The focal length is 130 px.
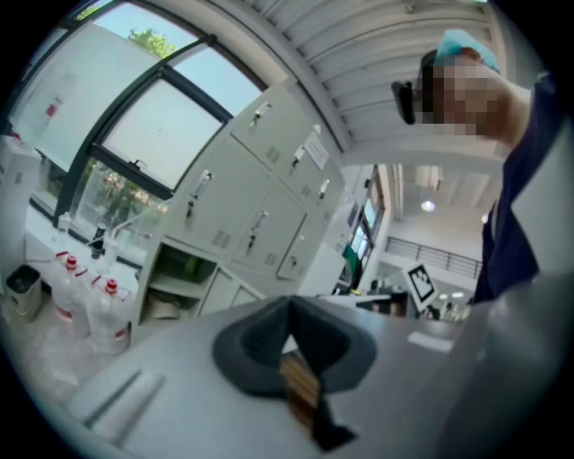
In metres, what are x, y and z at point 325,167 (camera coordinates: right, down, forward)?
(0.250, -0.417, 0.834)

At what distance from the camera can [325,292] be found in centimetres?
113.5

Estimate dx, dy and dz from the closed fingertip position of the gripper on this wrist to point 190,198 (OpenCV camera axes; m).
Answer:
(-0.342, -0.161, 0.291)

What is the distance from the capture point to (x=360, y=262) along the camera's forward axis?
2451mm

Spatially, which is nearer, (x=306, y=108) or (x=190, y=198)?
(x=190, y=198)

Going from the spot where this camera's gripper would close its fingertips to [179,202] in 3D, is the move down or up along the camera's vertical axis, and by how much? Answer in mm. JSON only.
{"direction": "up", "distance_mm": 146}

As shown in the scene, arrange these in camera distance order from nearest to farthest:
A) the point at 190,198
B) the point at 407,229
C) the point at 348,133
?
the point at 190,198 → the point at 348,133 → the point at 407,229

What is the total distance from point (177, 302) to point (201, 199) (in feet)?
2.01

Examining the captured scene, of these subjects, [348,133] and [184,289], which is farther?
[348,133]

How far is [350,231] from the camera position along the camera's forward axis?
225.2cm

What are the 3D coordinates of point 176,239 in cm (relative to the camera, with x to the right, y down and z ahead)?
(-39.2, 3.6, 39.6)

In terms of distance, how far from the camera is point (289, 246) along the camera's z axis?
76.7 centimetres

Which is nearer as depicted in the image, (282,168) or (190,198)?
(190,198)

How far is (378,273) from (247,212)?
6641mm

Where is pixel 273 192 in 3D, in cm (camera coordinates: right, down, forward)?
(-6.4, -17.8, 62.5)

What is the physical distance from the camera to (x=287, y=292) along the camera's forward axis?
0.85m

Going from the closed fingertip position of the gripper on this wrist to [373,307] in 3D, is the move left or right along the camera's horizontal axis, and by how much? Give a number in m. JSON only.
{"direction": "right", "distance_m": 0.106}

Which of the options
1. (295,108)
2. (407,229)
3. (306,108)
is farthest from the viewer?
(407,229)

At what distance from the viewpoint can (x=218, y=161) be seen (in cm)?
43.4

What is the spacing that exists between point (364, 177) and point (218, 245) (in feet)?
8.98

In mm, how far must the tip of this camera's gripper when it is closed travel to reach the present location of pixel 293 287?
847

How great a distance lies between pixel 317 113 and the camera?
4.070 feet

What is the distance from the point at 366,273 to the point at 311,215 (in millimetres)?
4980

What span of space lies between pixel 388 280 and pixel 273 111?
755 millimetres

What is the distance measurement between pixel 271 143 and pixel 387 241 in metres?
6.59

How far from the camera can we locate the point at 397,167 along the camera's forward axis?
10.620 feet

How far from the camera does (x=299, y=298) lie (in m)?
0.10
